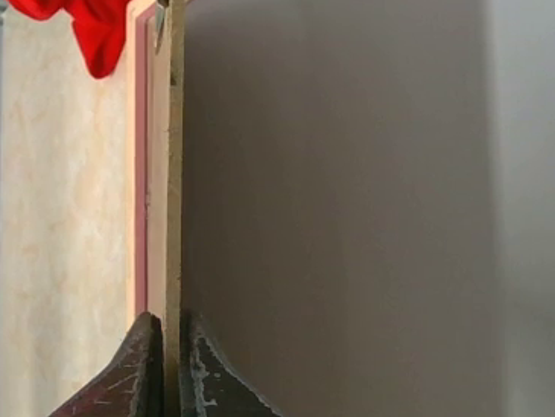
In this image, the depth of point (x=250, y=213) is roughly 13.4 in.
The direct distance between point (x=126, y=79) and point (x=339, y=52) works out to 9.4 in.
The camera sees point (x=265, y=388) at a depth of 12.6 in.
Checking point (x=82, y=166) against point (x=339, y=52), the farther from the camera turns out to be point (x=82, y=166).
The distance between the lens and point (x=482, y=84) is 9.0 in.
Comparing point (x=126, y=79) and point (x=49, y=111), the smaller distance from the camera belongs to point (x=126, y=79).
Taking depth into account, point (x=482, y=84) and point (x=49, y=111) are 20.6 in apart.
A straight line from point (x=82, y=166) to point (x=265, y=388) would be 12.4 in long.
